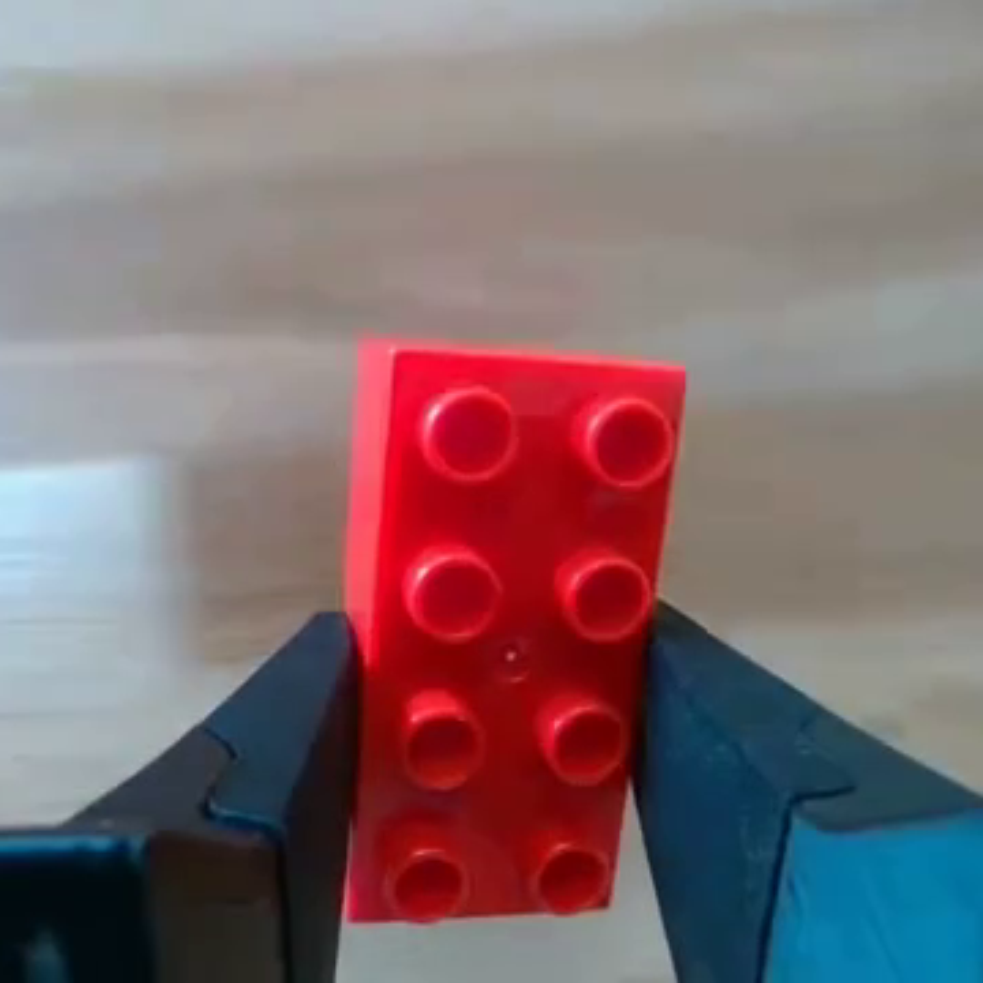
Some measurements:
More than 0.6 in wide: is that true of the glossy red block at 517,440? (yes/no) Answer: Yes.
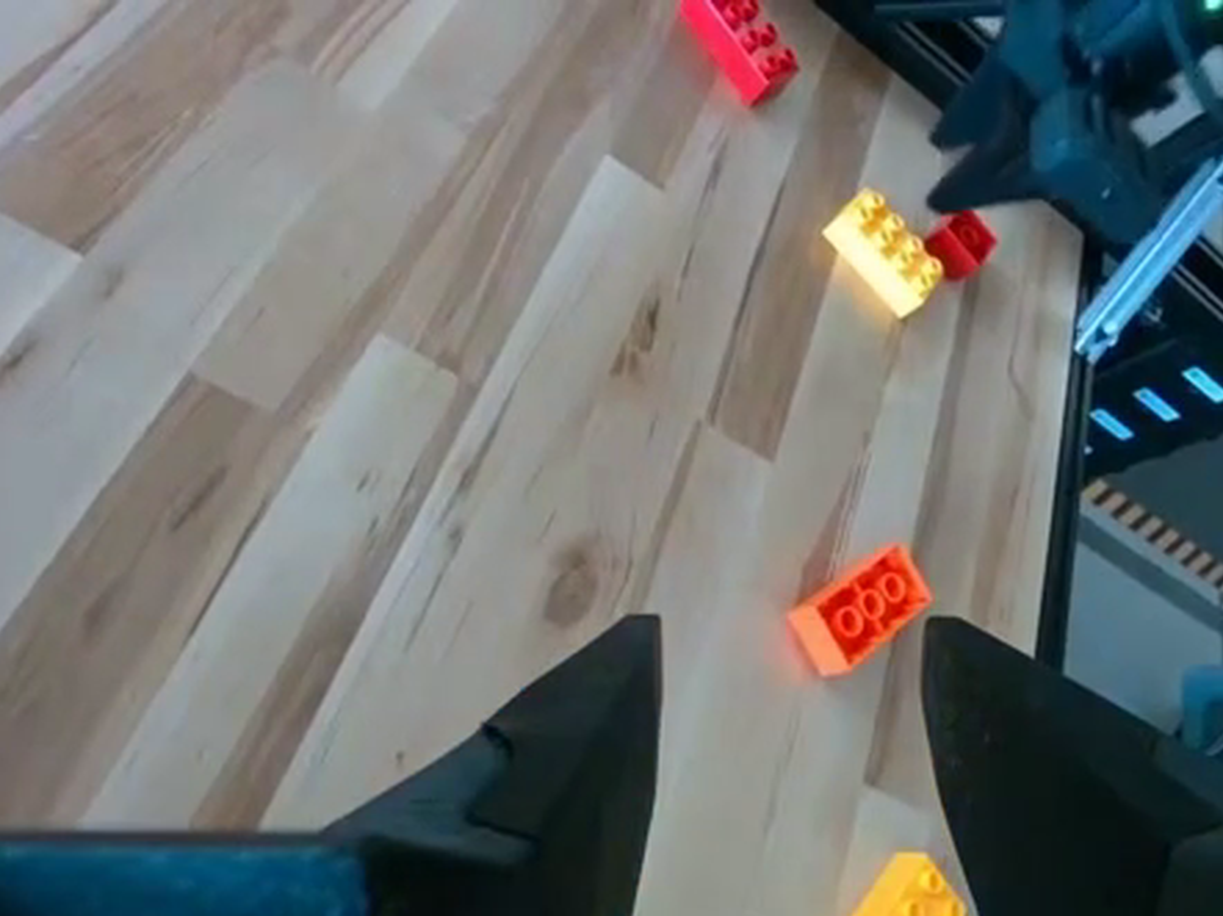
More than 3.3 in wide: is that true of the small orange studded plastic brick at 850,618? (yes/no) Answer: No.
